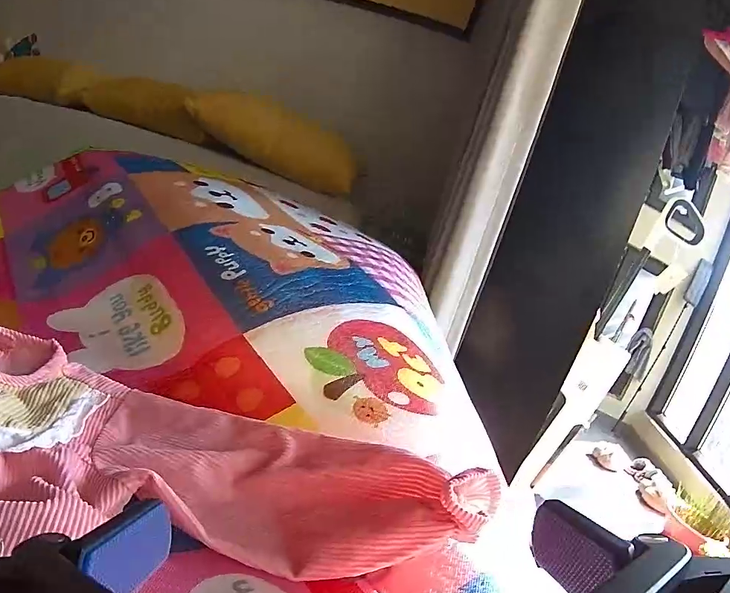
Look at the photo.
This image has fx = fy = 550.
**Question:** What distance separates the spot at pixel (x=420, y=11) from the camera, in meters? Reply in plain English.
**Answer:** That's 1.33 metres.

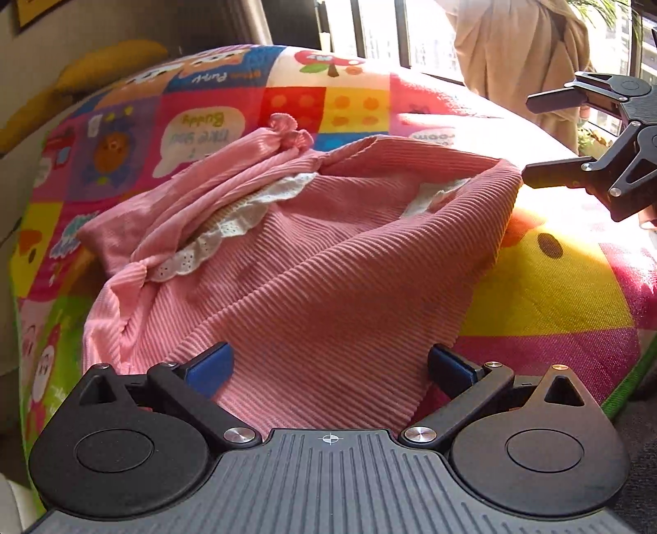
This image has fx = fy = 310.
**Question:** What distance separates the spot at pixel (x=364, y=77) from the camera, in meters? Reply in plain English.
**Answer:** That's 0.41 metres.

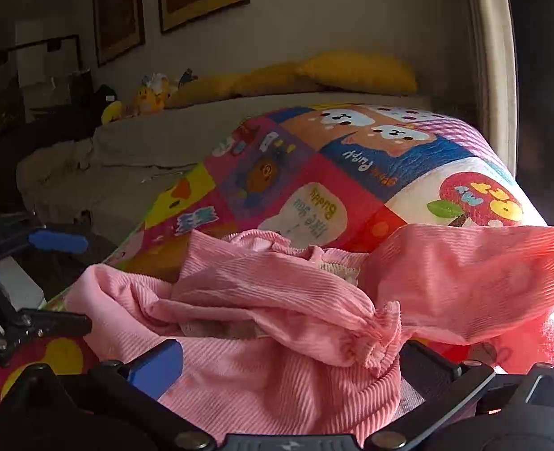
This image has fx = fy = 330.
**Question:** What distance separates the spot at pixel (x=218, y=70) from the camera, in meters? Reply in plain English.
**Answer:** That's 1.63 metres.

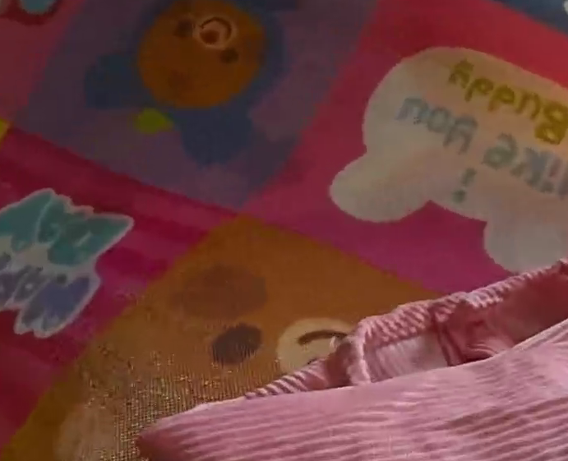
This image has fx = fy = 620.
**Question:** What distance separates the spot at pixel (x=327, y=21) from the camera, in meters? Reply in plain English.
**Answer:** That's 0.37 metres.

